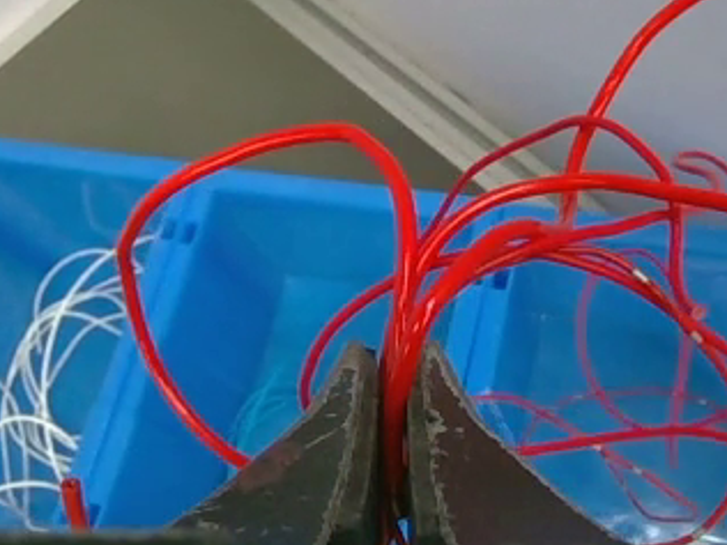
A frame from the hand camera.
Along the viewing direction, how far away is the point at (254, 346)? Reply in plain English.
About 51.3 cm.

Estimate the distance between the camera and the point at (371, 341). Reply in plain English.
The depth is 51.3 cm.

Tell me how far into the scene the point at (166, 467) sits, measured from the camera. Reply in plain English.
The point at (166, 467) sits about 44.1 cm away.

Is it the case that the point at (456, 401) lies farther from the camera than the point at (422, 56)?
No.

